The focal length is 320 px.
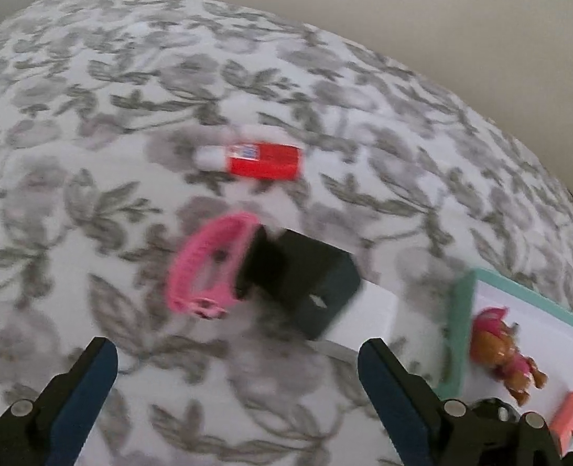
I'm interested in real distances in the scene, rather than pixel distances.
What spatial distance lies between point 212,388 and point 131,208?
0.416 feet

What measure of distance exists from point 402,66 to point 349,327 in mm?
352

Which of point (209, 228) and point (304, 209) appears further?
point (304, 209)

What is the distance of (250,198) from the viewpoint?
0.720ft

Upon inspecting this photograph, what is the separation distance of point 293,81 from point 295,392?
273 mm

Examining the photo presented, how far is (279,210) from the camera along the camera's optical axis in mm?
219

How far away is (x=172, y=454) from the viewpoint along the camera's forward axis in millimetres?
134

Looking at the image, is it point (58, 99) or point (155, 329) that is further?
point (58, 99)

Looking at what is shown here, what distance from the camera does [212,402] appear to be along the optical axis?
0.503ft

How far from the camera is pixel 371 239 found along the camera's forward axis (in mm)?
223

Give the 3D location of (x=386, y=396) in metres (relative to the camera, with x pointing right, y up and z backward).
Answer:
(0.033, -0.050, -0.088)

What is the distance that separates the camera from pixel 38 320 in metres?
0.15

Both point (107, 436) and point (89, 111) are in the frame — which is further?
point (89, 111)

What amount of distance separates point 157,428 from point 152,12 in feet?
1.58

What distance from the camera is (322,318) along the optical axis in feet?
0.51

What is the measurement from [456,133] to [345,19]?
0.22m

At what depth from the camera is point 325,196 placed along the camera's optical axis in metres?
0.23

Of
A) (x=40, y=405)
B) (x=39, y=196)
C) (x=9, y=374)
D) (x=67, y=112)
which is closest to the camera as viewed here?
(x=40, y=405)

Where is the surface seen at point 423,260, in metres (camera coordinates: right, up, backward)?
(0.102, -0.019, -0.224)

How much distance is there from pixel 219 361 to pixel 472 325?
0.542 ft

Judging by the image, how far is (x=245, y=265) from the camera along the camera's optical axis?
0.16m

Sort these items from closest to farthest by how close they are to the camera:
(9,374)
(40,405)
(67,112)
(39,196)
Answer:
(40,405) → (9,374) → (39,196) → (67,112)

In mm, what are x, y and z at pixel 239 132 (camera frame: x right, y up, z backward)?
(-34, 76, -235)
